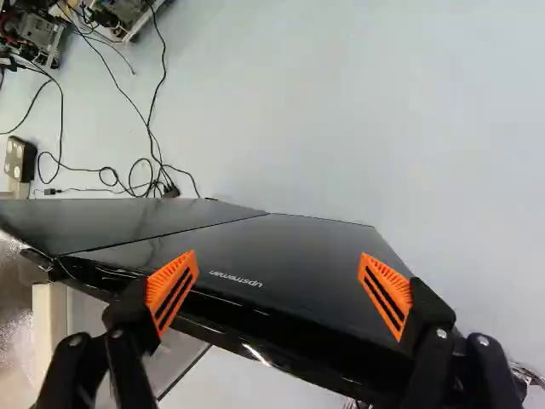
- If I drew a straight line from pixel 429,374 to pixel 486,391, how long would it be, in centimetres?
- I'd say 2.1 centimetres.
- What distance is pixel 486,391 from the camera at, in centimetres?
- The camera is 7.8 centimetres from pixel 486,391.
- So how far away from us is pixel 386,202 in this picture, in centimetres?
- About 86.2 centimetres from the camera.
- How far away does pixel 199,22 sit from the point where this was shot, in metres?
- About 1.095 metres.
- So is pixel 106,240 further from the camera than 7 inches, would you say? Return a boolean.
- True
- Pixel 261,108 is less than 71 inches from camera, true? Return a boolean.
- True
